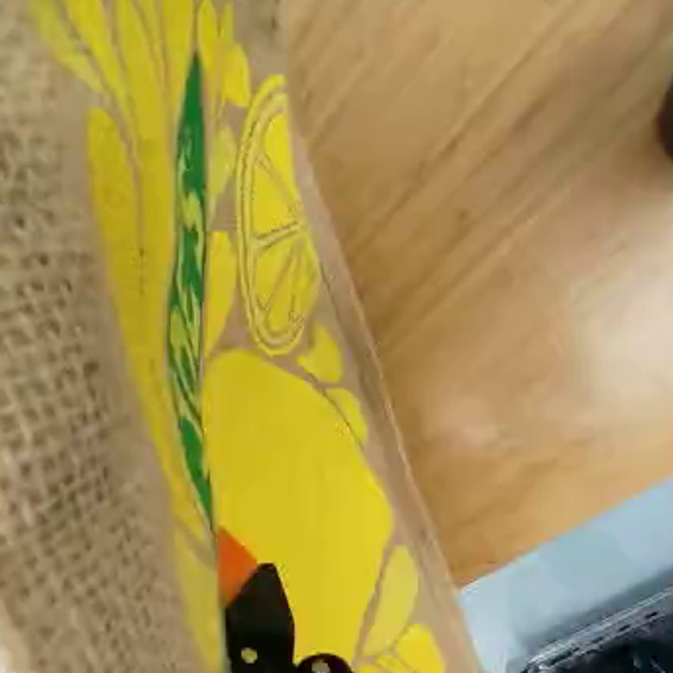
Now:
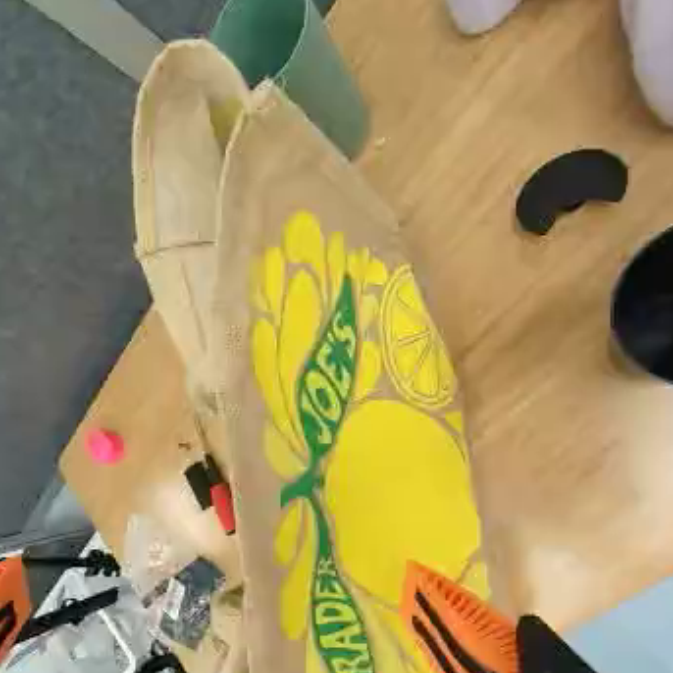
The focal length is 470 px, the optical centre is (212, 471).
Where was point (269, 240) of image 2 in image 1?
out of view
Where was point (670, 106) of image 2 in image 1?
out of view
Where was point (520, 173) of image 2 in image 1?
out of view
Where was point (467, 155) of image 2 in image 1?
out of view
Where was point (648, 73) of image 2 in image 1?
out of view
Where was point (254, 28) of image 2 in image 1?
out of view
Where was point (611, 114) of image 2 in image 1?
out of view
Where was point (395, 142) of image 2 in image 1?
out of view
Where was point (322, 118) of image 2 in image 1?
out of view
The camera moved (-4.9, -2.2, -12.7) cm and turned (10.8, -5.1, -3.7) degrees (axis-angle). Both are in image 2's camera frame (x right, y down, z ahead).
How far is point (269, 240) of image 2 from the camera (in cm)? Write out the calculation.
Match in image 1: out of view, so can't triangulate
Depth ~ 27.0 cm
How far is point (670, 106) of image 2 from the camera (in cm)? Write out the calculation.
Match in image 1: out of view, so can't triangulate
Depth ~ 30.6 cm
